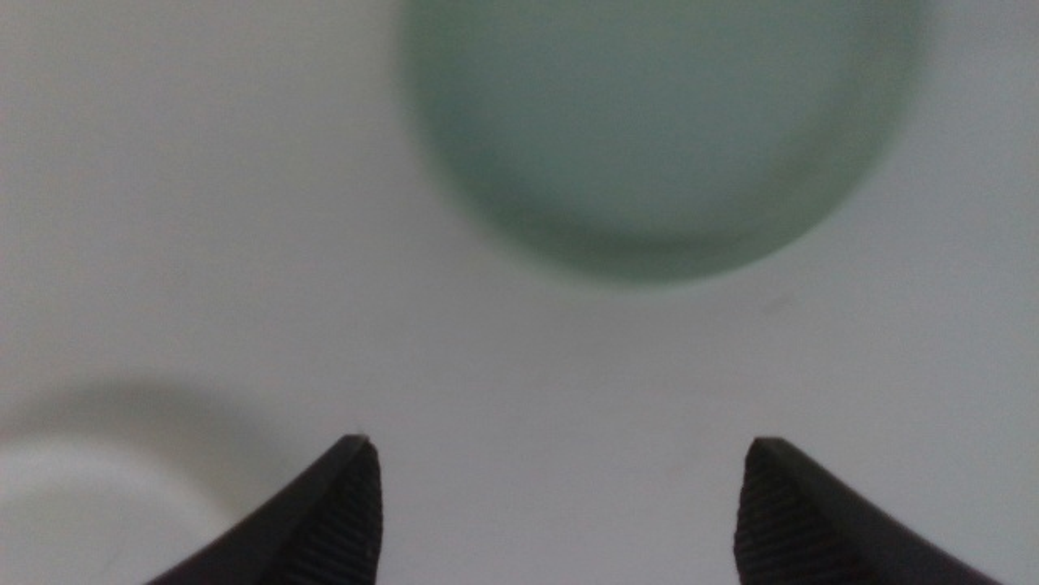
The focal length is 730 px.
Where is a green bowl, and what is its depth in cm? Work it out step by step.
Pixel: (666, 132)
Edge pixels: (424, 142), (887, 142)
Size in pixels = 887 - 424 = 463 px
Real size: about 17.8 cm
Depth = focal length * real size / size in pixels = 730 * 17.8 / 463 = 28.1 cm
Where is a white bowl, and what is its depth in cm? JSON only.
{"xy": [67, 504], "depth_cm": 28.4}
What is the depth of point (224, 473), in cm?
28.2
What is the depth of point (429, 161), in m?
0.291
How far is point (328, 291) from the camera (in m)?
0.289
